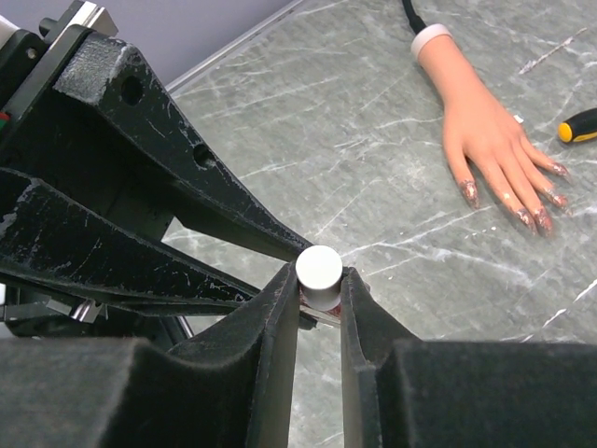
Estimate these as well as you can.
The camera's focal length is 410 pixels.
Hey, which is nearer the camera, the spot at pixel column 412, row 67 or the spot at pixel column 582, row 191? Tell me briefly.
Pretty sure it's the spot at pixel column 582, row 191.
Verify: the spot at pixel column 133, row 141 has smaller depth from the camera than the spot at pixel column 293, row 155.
Yes
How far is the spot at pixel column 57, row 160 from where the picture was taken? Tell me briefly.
I'd estimate 116 millimetres.
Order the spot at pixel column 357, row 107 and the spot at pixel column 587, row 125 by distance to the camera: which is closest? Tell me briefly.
The spot at pixel column 587, row 125 sits closer.
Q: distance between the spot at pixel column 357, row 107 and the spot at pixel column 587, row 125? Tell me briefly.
approx 252 millimetres
